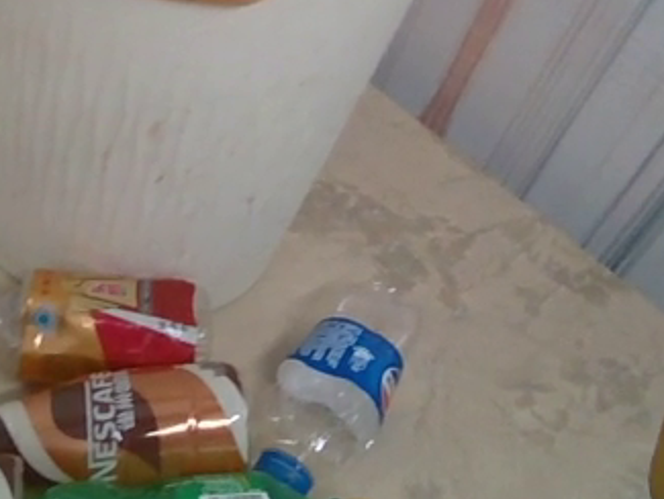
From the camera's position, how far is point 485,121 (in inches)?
31.92

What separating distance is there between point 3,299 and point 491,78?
54.1cm

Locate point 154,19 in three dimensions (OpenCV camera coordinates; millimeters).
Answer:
(-75, -97, 324)

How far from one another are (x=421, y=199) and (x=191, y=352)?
0.321 meters

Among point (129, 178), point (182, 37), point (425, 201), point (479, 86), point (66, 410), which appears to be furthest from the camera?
point (479, 86)

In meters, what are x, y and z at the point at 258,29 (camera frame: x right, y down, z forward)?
(-0.032, -0.095, 0.336)

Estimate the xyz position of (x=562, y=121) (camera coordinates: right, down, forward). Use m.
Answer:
(0.213, -0.120, 0.759)

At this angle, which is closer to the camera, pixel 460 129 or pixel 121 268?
pixel 121 268

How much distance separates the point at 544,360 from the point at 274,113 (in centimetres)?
31.0

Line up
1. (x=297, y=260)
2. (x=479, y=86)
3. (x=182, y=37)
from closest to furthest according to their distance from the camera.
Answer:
(x=182, y=37)
(x=297, y=260)
(x=479, y=86)

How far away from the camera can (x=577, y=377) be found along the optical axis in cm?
59.5

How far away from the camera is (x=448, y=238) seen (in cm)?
65.7

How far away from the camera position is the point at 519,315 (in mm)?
621

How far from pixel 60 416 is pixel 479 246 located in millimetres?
394

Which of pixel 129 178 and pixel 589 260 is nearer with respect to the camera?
pixel 129 178

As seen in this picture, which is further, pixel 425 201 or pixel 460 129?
pixel 460 129

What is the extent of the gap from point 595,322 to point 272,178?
0.334 metres

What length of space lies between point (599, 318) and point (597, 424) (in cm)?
11.2

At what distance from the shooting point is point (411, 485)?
18.72 inches

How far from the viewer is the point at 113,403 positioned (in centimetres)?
37.1

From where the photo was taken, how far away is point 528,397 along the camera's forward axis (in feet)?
1.841

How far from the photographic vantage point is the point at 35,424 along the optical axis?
1.185 feet

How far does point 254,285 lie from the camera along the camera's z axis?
0.540 m
